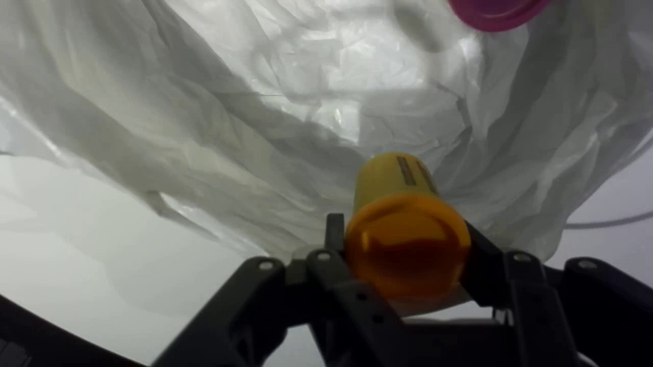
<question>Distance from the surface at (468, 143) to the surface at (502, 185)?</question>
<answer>3.9 centimeters</answer>
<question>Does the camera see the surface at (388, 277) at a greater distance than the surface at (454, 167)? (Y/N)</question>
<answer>N</answer>
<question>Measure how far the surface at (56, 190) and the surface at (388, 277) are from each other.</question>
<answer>28.8 centimeters</answer>
